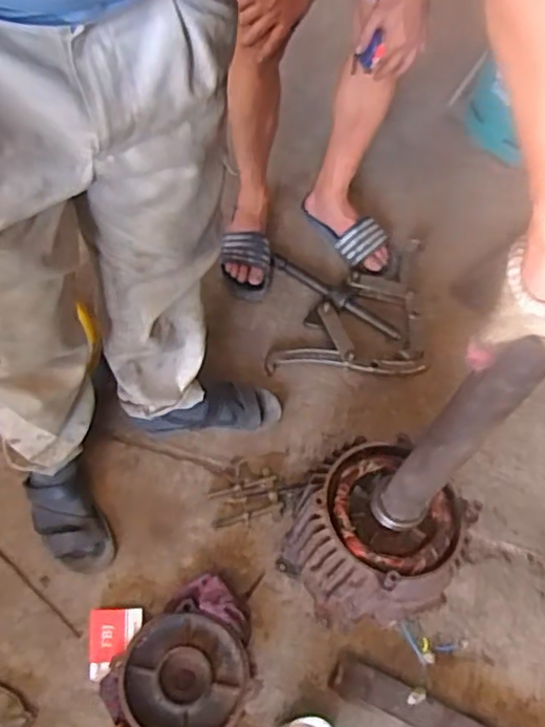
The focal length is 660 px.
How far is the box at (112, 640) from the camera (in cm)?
100.2
